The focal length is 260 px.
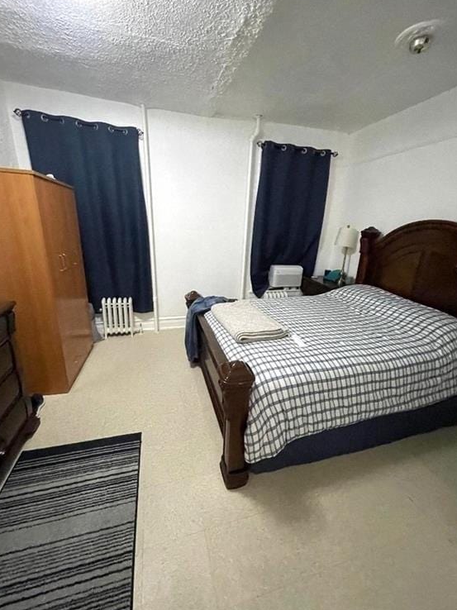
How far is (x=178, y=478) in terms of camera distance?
57.3 inches

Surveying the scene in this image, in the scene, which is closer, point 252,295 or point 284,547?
point 284,547

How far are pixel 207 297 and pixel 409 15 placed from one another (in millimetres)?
2092

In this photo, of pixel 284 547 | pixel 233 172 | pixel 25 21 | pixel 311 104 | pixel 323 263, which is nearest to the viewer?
pixel 284 547

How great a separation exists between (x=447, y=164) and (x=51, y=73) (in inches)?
124

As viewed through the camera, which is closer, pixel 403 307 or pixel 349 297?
pixel 403 307

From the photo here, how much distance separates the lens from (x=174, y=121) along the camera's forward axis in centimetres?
267

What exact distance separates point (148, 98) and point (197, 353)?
92.0 inches

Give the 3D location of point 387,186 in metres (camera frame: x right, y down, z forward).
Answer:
(1.58, -1.18, 2.60)

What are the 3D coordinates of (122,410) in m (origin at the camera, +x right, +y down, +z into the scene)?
(-0.79, 0.79, 1.94)

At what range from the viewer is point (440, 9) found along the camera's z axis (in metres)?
1.32

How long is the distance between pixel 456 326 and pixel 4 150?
371 cm

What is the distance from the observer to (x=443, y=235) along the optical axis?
2023 millimetres

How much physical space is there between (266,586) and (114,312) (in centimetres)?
258

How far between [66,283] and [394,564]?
2.63 m

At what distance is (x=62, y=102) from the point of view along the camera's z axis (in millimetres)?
2354

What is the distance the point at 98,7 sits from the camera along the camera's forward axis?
4.53ft

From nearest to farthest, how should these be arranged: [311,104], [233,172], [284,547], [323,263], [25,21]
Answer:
[284,547], [25,21], [311,104], [233,172], [323,263]

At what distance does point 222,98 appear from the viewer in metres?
2.32

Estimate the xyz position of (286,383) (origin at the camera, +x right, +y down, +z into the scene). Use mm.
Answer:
(287, 388, 1283)

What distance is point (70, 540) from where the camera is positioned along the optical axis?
3.83 ft

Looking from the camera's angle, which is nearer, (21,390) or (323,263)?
(21,390)

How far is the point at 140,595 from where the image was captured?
39.3 inches
